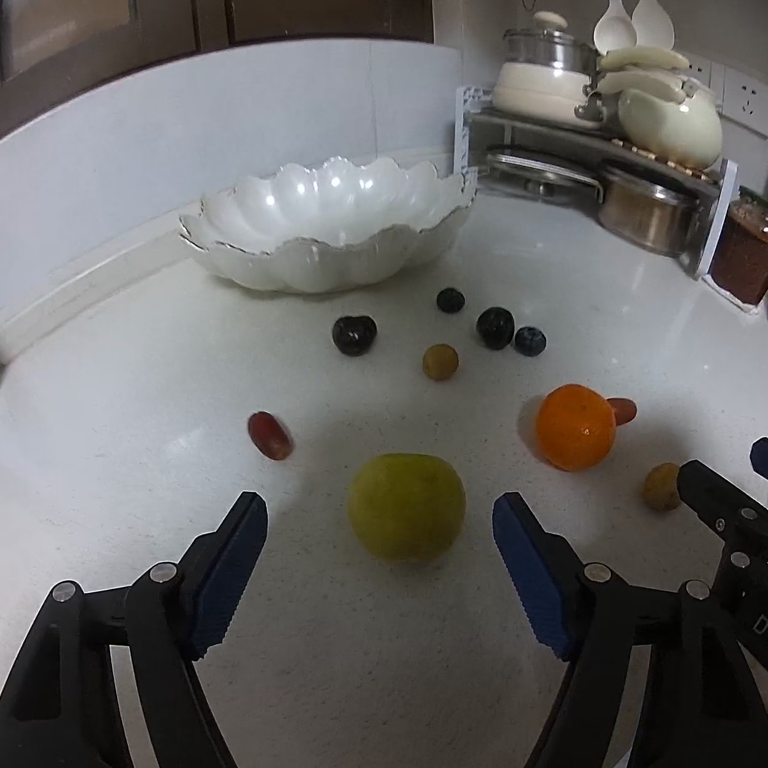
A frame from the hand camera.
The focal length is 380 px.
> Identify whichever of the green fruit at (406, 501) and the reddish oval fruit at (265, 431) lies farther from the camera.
reddish oval fruit
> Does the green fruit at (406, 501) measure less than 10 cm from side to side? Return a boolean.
True
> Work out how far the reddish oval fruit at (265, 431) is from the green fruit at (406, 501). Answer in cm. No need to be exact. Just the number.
10
